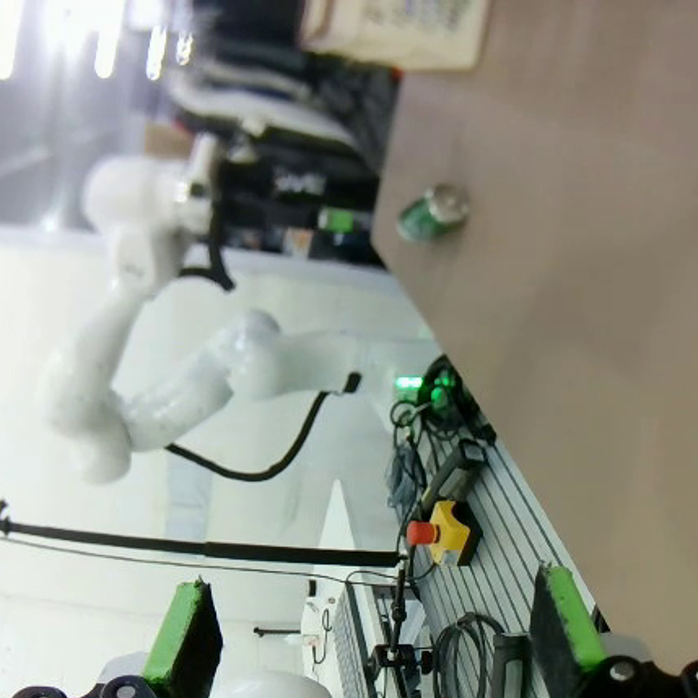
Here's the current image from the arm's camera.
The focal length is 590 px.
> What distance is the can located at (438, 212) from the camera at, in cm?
68.7 cm
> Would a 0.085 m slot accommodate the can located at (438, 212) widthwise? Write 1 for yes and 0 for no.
1
